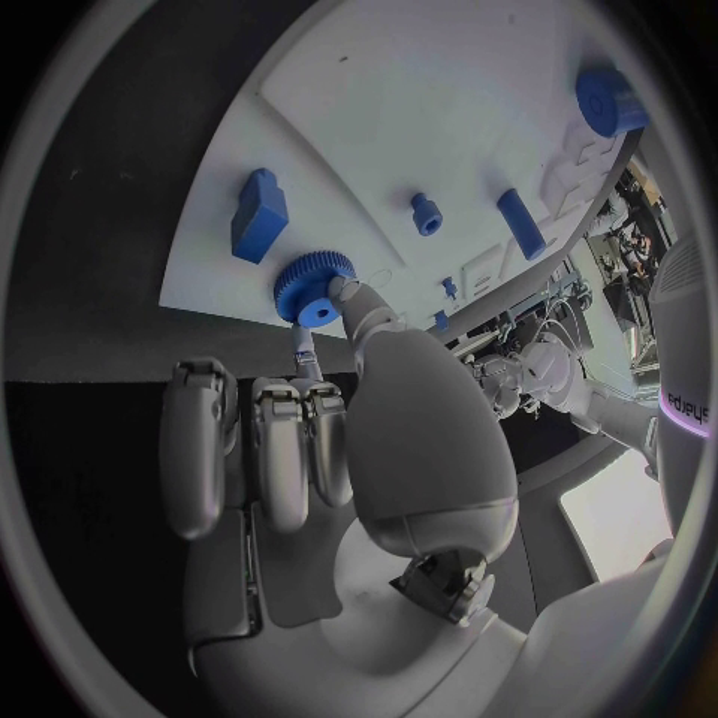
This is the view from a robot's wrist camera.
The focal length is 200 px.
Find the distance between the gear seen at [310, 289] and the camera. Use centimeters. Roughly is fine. Approx. 12 cm.
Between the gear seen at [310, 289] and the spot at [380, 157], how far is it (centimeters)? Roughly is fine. Approx. 8 cm.
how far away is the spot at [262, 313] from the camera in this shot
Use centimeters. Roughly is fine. Approx. 15 cm.
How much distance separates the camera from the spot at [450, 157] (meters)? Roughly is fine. Approx. 0.07 m.
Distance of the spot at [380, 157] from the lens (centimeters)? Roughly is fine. Approx. 6 cm.
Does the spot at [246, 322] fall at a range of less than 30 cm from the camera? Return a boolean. True
